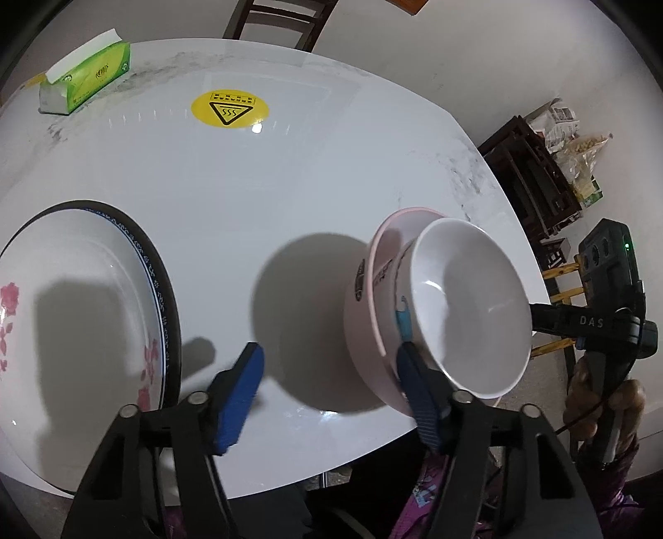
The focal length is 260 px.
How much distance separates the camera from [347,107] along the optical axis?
0.344 metres

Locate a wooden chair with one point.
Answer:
(277, 18)

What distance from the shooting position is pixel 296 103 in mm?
291

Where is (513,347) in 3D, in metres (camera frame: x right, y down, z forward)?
(0.131, 0.047, 0.144)

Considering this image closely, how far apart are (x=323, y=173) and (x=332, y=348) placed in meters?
0.178

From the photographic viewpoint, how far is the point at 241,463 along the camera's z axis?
12.7 centimetres

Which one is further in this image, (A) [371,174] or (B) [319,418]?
(A) [371,174]

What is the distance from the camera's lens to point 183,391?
5.10 inches

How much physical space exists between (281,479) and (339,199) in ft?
0.822

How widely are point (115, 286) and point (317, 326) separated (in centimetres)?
15.0

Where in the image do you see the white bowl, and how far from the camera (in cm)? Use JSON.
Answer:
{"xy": [468, 307], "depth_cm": 18.3}

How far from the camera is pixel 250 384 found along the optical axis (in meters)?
0.093

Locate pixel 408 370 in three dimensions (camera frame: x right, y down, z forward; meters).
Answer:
(0.032, 0.036, 0.096)

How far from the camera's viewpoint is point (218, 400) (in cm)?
7.3

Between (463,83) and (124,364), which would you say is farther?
(463,83)

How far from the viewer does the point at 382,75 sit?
0.997 m

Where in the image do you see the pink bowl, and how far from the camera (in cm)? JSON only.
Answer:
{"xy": [360, 331], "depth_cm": 12.8}

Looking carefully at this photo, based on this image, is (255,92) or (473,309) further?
(255,92)

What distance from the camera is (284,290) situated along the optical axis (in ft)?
0.616

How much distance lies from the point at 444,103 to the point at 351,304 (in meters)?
1.783

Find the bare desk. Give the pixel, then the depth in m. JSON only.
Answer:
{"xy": [289, 186], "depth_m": 0.227}
